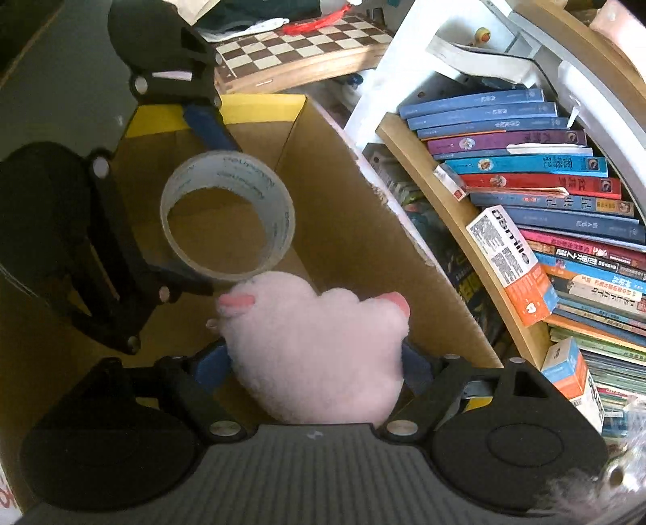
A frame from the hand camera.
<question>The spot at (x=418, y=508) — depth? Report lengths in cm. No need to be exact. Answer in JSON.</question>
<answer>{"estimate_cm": 3}</answer>
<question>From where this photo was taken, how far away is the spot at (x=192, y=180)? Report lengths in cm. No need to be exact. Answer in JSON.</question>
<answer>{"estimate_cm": 17}</answer>
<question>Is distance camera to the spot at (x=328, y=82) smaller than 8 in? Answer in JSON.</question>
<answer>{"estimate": false}</answer>
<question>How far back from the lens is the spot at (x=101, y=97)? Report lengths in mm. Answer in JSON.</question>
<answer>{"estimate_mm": 75}</answer>
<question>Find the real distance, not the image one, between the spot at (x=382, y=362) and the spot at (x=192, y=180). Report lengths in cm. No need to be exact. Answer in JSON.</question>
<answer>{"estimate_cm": 15}</answer>
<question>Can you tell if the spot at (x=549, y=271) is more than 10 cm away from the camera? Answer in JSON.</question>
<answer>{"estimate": true}</answer>
